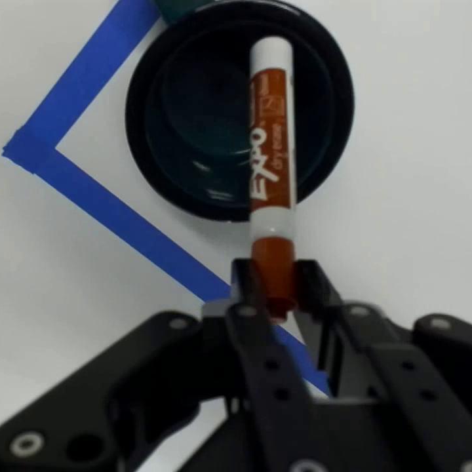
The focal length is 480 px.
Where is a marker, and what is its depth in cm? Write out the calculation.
Location: (271, 54)
Opposite edges: (250, 179), (295, 179)
Apparent size = 295 - 250 = 45 px
Real size ≈ 1.7 cm
Distance from the camera = focal length × real size / apparent size = 480 × 1.7 / 45 = 18.1 cm
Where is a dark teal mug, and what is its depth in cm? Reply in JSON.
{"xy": [186, 115], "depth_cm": 29.3}
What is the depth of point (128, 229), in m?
0.342
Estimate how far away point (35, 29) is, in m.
0.287
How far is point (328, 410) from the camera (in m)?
0.093
